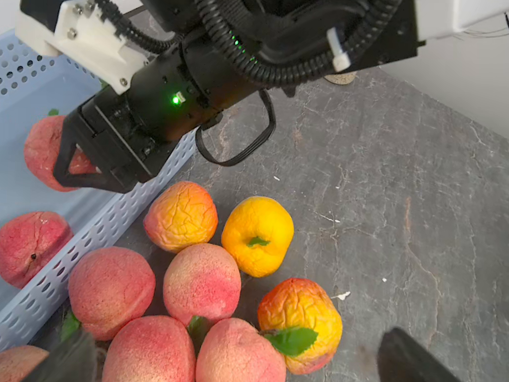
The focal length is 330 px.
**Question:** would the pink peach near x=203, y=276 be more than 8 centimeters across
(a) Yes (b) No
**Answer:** (b)

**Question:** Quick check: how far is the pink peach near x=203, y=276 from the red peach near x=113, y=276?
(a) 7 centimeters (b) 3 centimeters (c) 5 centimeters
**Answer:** (a)

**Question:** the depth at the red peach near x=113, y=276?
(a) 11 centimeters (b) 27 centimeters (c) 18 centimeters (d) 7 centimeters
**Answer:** (b)

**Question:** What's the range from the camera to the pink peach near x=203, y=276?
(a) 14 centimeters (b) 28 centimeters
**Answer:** (b)

